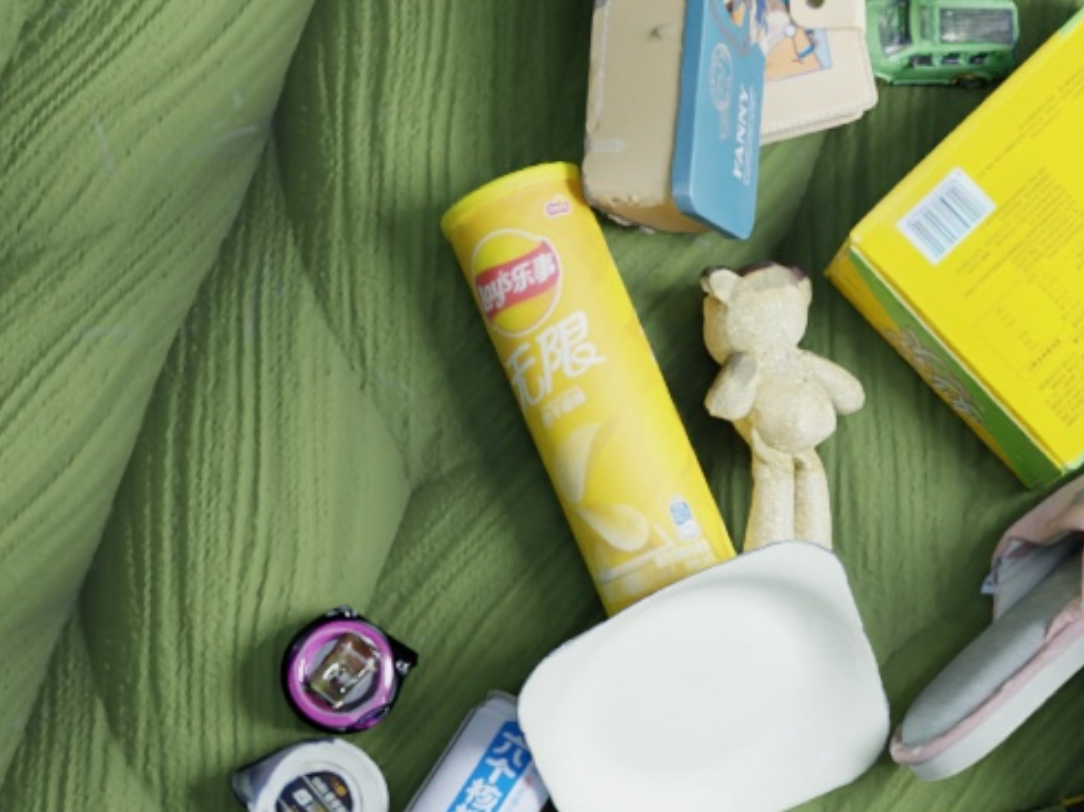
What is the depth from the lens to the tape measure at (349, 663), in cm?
95.0
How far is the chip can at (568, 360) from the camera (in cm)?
95.7
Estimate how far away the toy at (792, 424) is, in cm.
97.8
